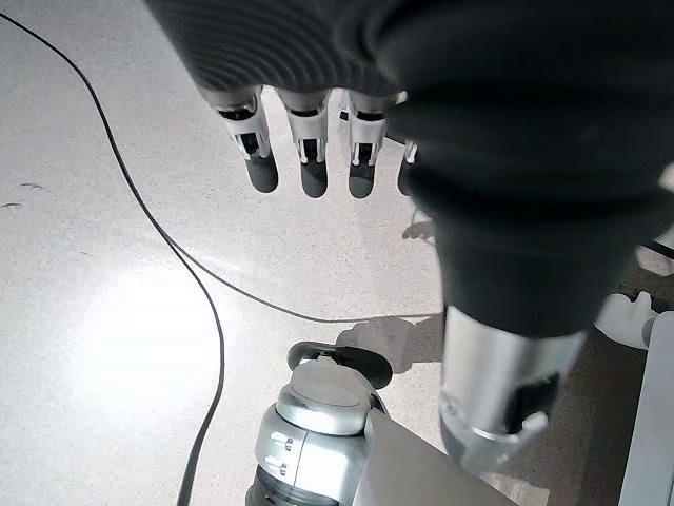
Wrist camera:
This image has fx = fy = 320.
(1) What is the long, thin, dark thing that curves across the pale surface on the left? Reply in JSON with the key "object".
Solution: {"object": "cable"}
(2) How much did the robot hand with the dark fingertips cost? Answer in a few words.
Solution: Can't tell from the photo.
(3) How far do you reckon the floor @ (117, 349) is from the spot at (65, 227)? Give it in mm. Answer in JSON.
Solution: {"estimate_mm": 246}
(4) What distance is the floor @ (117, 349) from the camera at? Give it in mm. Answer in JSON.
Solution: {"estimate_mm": 577}
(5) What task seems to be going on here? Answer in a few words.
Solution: No clear task; the hand is empty over the floor.
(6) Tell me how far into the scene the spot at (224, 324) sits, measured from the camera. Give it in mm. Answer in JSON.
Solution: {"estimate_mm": 595}
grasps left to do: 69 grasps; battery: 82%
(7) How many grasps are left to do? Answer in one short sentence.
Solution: There are 69 grasps left to do.
